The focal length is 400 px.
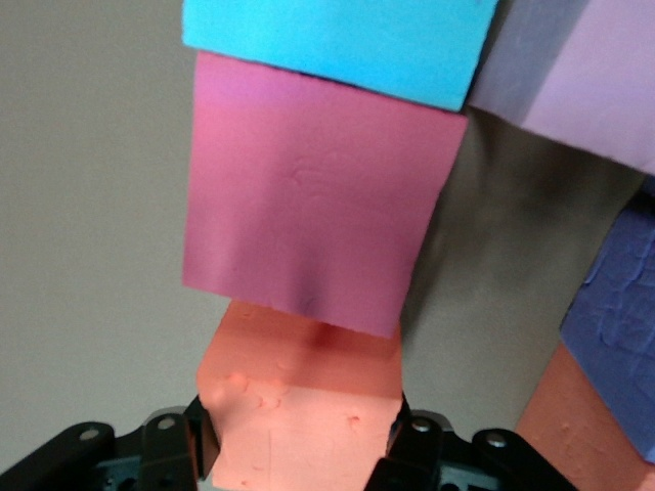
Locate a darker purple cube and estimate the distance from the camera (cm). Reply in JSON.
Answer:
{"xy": [614, 306], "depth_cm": 13.7}

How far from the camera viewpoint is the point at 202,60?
0.083m

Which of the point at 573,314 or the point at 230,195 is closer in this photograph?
the point at 230,195

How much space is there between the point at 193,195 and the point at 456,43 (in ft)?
0.218

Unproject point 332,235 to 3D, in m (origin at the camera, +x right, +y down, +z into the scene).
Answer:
(0.000, -0.003, 0.097)

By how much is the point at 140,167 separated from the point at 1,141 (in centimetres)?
5.8

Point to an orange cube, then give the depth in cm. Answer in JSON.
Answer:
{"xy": [308, 409], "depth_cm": 11.7}

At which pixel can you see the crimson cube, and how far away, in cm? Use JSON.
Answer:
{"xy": [316, 205], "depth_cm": 9.4}

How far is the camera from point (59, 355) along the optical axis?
206 mm

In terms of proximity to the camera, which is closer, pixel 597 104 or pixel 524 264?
pixel 597 104

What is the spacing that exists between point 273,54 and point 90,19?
9.7 centimetres

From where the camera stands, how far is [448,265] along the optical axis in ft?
0.522

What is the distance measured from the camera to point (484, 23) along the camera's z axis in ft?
0.247

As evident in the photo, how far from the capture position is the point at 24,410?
0.748ft

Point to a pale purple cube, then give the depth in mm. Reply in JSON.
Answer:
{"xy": [600, 83], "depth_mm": 78}

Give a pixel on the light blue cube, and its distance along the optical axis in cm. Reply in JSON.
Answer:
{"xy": [338, 41], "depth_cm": 7.9}

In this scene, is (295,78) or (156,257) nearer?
(295,78)

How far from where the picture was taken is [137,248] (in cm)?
17.2

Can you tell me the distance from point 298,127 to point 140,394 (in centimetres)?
18.8

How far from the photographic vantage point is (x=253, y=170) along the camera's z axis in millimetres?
92

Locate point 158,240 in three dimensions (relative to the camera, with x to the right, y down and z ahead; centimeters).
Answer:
(-7.4, -0.4, 17.0)

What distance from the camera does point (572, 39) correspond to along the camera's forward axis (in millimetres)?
76
